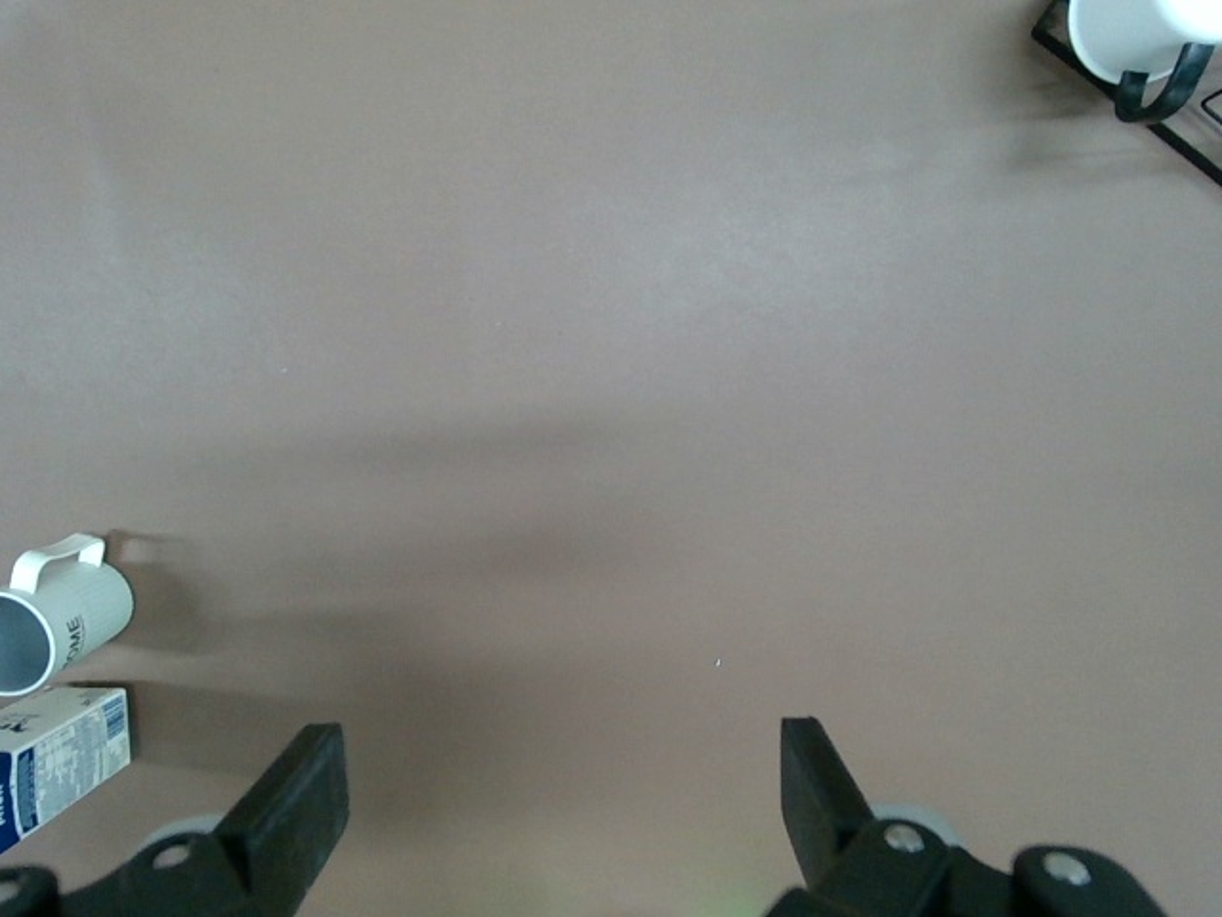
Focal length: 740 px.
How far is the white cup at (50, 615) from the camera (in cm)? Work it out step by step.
Real span ≈ 8.5 cm
Endpoints: (16, 565), (79, 658)
Apparent span = √((79 − 16)² + (658 − 565)²) = 112 px
Depth = focal length × real span ÷ apparent span = 740 × 8.5 ÷ 112 = 56.2 cm
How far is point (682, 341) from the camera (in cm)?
58.6
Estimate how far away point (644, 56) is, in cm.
54.9
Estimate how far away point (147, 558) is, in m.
0.631
